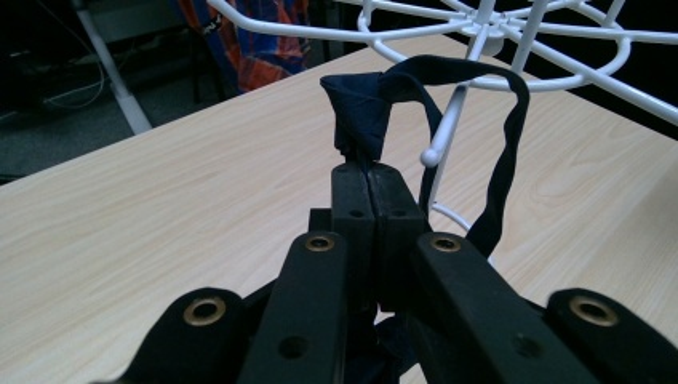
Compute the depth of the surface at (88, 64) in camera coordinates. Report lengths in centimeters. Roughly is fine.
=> Roughly 166cm from the viewpoint.
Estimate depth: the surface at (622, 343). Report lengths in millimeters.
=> It's 54mm away.
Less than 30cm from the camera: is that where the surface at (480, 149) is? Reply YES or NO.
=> NO
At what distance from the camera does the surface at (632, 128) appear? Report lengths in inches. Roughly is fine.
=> Approximately 17in.
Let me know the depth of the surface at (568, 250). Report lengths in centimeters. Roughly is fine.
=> Around 31cm.
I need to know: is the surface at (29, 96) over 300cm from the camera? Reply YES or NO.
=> NO
